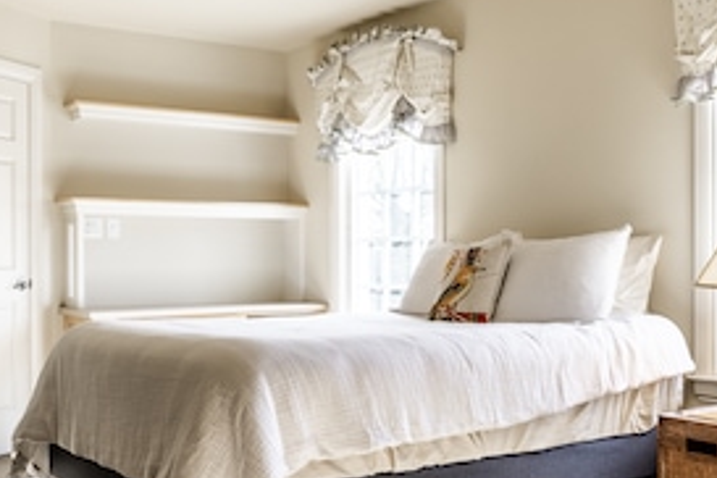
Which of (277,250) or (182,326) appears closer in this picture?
(182,326)

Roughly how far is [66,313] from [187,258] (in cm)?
92

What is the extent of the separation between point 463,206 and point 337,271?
116 cm

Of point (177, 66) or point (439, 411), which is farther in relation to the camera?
point (177, 66)

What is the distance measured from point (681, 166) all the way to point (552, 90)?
0.80m

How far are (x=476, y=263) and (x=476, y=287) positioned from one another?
0.15 meters

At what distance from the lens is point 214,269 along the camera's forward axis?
601 cm

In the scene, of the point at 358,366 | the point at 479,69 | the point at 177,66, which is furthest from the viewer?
the point at 177,66

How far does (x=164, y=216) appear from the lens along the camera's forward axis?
5749 millimetres

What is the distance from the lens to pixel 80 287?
531cm

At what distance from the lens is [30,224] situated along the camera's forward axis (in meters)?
5.19

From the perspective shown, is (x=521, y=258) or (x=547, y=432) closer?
(x=547, y=432)

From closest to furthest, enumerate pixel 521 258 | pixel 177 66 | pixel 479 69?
pixel 521 258 < pixel 479 69 < pixel 177 66

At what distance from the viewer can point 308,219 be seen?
6208mm

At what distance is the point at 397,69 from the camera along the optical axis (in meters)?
5.29

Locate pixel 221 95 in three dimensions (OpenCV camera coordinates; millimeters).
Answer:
(-894, -925, 6115)

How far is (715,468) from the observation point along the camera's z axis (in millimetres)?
3211

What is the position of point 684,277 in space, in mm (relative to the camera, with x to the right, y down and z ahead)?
(1323, 160, 4009)

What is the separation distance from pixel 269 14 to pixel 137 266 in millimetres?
1688

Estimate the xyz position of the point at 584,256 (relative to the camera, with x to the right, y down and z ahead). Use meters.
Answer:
(0.89, 0.07, 3.85)

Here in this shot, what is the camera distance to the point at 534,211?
467cm

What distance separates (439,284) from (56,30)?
2.78 m

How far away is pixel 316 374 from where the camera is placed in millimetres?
2783
